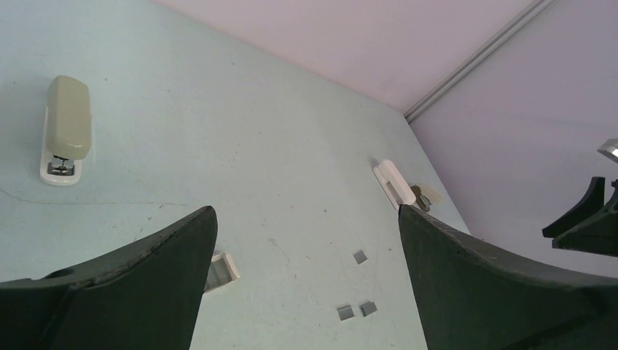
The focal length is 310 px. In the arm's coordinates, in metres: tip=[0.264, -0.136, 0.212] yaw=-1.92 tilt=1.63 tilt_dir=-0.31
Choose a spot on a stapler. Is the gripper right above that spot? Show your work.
Stapler: at (67, 129)
Where the gripper would land: (168, 331)
Offset right in the picture ~ -0.140 m
Offset up in the picture ~ 0.118 m
Picture right, in the arm's axes = (cos(yaw), sin(yaw)) = (cos(-1.92), sin(-1.92)) = (-0.342, -0.940)
Picture up, in the arm's axes = (-sin(yaw), cos(yaw)) = (0.940, -0.342)
Move = offset right * picture right + offset up * picture up = -0.140 * (-0.342, -0.940) + 0.118 * (0.940, -0.342) = (0.159, 0.091) m
Target = tip + move = (0.264, -0.136) + (0.159, 0.091) = (0.423, -0.045) m
Distance to move = sqrt(0.159**2 + 0.091**2) = 0.183 m
Lined up (within 0.02 m)? 0.183 >= 0.02, so no
